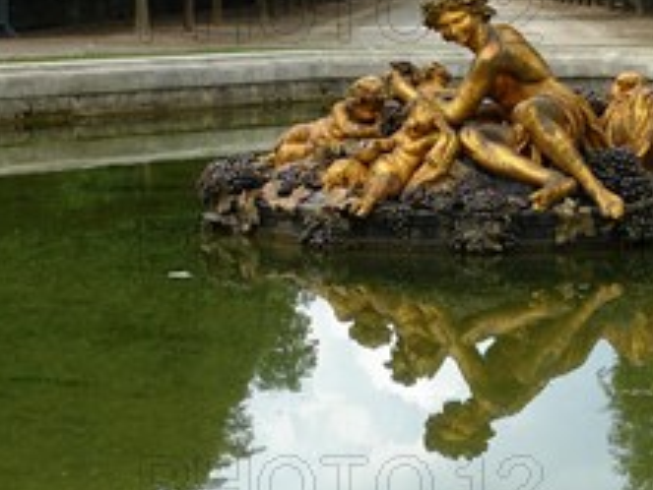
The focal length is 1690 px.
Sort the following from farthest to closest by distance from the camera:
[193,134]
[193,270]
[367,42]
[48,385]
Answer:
[367,42]
[193,134]
[193,270]
[48,385]

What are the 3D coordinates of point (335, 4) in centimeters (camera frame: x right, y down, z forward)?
(33, -839, 5953)

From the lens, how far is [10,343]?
777cm

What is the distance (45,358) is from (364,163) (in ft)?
12.7

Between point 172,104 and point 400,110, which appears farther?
point 172,104

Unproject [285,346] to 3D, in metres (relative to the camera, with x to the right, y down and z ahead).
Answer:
(-0.19, 0.48, 7.88)

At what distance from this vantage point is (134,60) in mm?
21247

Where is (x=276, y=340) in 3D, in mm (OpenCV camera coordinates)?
(-236, 455, 7997)

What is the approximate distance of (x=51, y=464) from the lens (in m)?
5.87

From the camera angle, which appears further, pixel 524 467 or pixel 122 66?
pixel 122 66

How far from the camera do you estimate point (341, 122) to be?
1159 cm

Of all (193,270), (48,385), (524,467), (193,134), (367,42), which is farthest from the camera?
(367,42)

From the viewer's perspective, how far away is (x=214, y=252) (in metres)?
10.4

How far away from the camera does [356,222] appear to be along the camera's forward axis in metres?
10.4

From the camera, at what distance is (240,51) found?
928 inches

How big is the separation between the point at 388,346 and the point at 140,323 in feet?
4.10

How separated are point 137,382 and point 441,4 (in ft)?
14.7

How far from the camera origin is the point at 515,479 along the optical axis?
18.9 feet

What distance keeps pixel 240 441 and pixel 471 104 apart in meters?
4.99

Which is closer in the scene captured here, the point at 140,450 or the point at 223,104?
the point at 140,450

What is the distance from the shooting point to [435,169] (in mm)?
10515

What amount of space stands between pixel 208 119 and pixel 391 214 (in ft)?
31.7

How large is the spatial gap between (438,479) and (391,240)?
4644 millimetres
